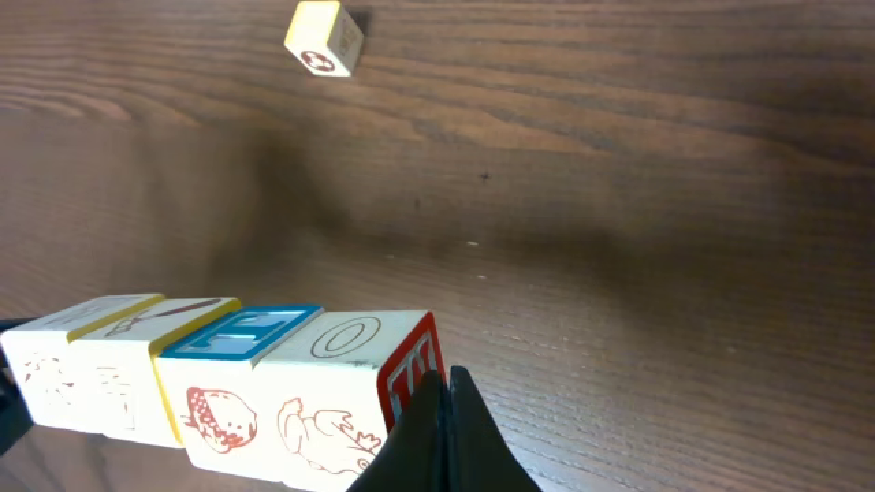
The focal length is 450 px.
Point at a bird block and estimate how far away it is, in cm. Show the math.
Pixel: (323, 38)
Edges: (290, 27), (360, 48)
Span in pixels = √((360 - 290)² + (48 - 27)²) = 73 px
Actual span ≈ 4.3 cm
Depth = focal length × actual span / span in pixels = 450 × 4.3 / 73 = 26.5 cm
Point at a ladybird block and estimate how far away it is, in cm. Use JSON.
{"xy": [114, 353], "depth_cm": 11.1}
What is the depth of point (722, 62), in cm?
20.4
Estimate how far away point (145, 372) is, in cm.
10.7
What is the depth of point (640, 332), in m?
0.19
